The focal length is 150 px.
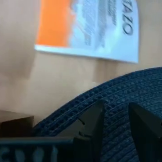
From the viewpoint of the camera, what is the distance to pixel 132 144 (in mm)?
95

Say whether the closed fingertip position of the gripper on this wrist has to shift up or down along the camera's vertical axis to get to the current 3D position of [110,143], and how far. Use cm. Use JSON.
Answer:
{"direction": "down", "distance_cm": 2.1}

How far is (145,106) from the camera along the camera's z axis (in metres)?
0.100

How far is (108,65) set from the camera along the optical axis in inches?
4.05

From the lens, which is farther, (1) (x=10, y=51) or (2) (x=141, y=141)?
(1) (x=10, y=51)

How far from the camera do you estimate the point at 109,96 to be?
97 millimetres

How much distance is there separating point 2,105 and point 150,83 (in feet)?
0.321

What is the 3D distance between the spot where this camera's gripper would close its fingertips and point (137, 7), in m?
0.082

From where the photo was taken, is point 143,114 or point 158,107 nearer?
point 143,114

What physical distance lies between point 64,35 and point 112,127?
70mm

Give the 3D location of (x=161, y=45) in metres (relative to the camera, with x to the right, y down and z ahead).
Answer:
(0.066, -0.030, 0.111)

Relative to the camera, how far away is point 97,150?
0.073 m

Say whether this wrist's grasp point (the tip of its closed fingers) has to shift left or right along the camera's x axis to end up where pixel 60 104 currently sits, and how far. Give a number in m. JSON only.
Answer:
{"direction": "left", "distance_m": 0.040}

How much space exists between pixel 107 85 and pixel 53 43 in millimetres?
46

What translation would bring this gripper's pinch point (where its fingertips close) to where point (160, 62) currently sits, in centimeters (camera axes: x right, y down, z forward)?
(3.6, -3.5, 0.2)

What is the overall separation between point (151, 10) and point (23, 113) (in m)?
0.123

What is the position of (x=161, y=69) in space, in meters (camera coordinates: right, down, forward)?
(0.064, -0.009, 0.107)

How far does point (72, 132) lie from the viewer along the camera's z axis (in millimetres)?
63

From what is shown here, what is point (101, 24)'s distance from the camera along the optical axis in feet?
0.352

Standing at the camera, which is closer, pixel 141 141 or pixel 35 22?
pixel 141 141

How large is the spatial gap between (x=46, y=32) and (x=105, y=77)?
5.0cm

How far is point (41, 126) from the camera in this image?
0.289 feet

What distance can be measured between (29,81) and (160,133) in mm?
78

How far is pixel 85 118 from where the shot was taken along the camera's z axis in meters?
0.076

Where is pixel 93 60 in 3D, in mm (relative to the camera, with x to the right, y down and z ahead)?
(9, -14, 102)
